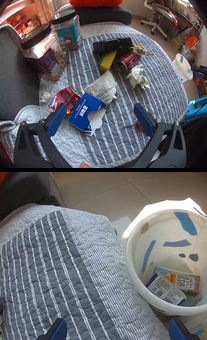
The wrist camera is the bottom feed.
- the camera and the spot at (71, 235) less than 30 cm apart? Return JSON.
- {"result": false}
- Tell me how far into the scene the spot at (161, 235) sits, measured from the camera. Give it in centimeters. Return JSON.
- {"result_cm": 32.7}
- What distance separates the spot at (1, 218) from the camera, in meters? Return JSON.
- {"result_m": 0.501}
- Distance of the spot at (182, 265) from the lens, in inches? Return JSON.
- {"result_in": 15.8}
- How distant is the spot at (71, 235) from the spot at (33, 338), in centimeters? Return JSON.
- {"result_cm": 24.8}
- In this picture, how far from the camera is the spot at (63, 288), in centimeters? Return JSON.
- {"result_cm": 29.1}
